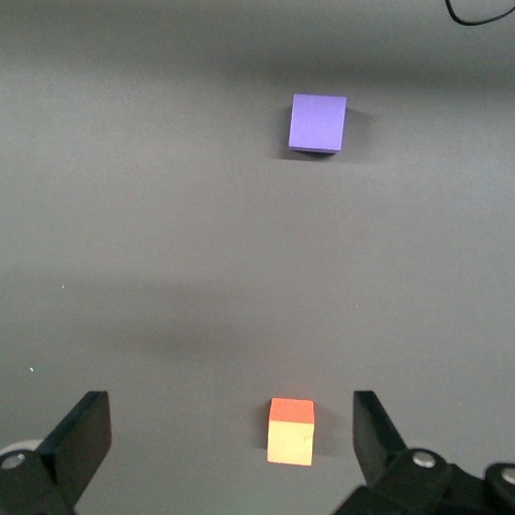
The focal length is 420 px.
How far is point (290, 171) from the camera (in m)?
0.55
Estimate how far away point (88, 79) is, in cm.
55.9
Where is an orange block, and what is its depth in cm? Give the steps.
Pixel: (292, 415)
Edges: (288, 464), (293, 400)
Apparent size = sqrt((293 - 288)^2 + (464 - 400)^2) = 64 px
Real size ≈ 8.4 cm
Distance from the camera = focal length * real size / apparent size = 420 * 8.4 / 64 = 55.1 cm
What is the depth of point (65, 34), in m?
0.55
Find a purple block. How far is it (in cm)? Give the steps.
Pixel: (318, 115)
Edges: (314, 152), (320, 95)
Apparent size = sqrt((320 - 314)^2 + (152 - 95)^2) = 57 px
Real size ≈ 6.4 cm
Distance from the camera = focal length * real size / apparent size = 420 * 6.4 / 57 = 47.2 cm
